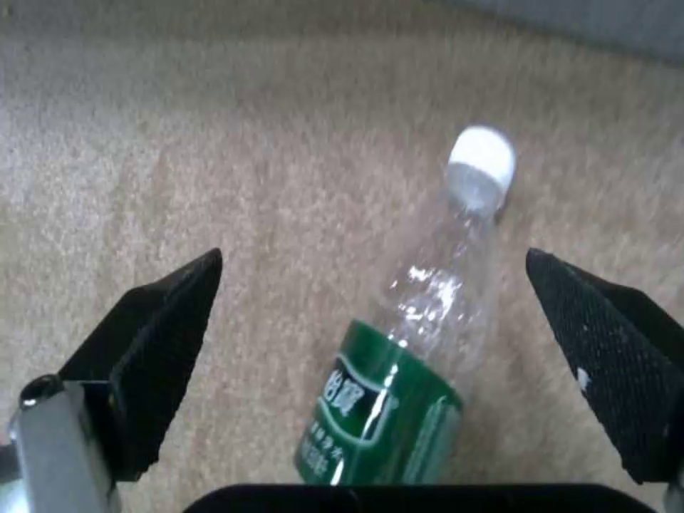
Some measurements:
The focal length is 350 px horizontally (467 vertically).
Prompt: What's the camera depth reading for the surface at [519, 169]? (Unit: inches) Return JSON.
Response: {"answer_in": 8.0}

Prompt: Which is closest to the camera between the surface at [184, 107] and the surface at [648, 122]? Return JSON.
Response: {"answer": "surface at [648, 122]"}

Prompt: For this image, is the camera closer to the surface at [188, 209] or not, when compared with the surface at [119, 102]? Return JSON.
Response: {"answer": true}

